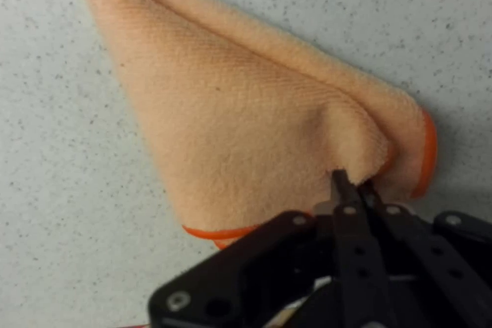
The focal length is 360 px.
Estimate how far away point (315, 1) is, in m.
0.17
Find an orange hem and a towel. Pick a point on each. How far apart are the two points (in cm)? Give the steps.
Orange hem: at (429, 161), depth ≈ 17.7 cm
Towel: at (262, 115), depth ≈ 16.8 cm
Difference across the image ≈ 8.4 cm
Depth difference = 17.7 − 16.8 = 0.9 cm
Straight-line distance = √(difference across the image² + depth difference²) = √(8.4² + 0.9²) = 8.4 cm
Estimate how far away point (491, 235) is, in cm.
11.1
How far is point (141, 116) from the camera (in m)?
0.18
